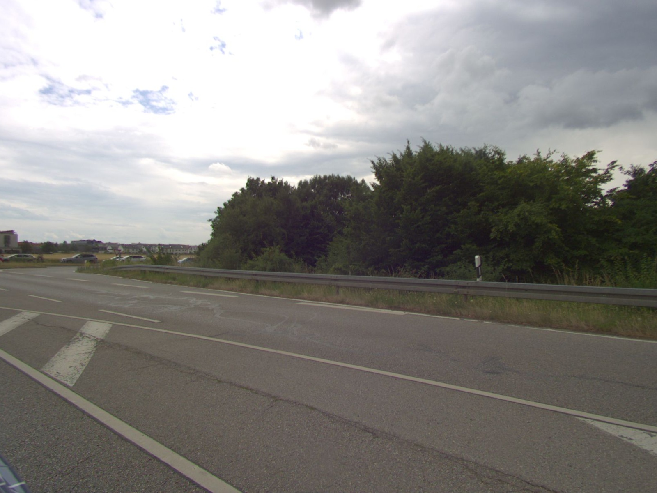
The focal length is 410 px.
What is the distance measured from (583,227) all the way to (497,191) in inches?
135

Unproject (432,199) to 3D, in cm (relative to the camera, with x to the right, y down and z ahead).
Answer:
(432, -189, 1734)

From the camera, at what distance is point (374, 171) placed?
2034cm

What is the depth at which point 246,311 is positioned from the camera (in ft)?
32.3

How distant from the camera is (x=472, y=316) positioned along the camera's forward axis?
29.0 feet

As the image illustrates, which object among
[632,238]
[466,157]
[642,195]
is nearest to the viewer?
[632,238]

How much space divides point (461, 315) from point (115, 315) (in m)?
7.83

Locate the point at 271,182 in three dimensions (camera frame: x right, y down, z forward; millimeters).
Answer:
(-6055, -6601, 42895)

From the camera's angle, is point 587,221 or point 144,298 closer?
point 144,298

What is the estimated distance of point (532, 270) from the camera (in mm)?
15496

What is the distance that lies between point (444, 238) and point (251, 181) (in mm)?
28551

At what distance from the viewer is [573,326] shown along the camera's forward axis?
760cm

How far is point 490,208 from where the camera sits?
1731 centimetres

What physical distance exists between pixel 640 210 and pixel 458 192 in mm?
6525

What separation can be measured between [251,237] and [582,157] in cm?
1786

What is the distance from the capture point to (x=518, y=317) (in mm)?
8399

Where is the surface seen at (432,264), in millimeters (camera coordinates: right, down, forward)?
(4183, 720, 16843)

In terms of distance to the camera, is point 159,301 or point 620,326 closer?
point 620,326

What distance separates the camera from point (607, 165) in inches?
656

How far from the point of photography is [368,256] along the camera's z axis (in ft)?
62.4

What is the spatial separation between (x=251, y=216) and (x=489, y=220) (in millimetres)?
14453

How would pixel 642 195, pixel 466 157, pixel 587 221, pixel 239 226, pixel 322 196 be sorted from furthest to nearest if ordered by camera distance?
1. pixel 322 196
2. pixel 239 226
3. pixel 466 157
4. pixel 642 195
5. pixel 587 221

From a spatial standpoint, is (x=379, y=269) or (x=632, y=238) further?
(x=379, y=269)
